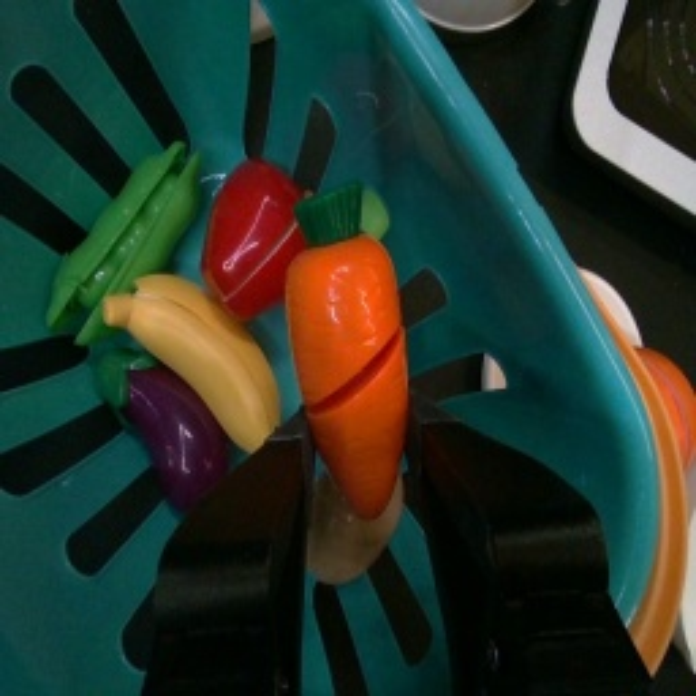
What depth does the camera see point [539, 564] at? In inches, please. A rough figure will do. 3 inches
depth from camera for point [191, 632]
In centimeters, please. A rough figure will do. 7 centimeters
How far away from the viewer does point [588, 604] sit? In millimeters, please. 71 millimeters
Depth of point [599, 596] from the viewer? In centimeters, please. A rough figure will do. 7 centimeters
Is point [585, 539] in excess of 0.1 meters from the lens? no
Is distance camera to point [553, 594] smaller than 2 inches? no
